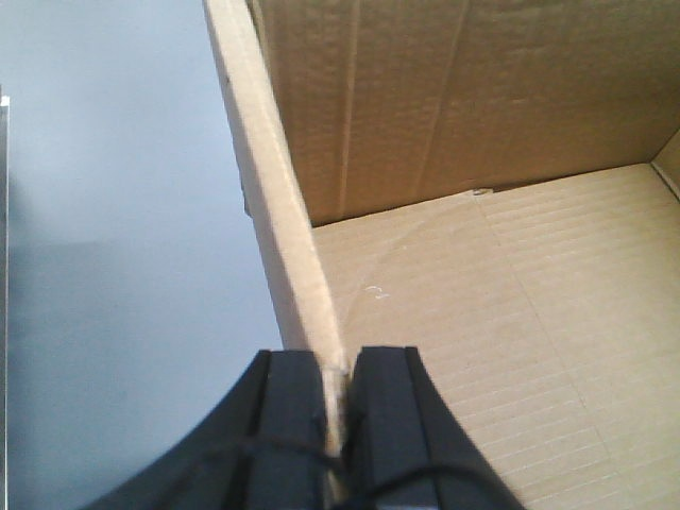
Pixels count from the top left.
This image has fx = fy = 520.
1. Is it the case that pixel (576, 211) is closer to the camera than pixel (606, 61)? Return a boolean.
False
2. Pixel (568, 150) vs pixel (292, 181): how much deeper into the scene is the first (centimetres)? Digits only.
21.0
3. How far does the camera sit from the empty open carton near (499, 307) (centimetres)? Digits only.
32.3
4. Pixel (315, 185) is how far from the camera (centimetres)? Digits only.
31.6
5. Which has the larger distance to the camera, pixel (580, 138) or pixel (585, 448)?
pixel (580, 138)
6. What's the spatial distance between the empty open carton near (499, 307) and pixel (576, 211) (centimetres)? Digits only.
9.5
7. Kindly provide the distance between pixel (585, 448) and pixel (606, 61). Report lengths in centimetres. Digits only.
21.0
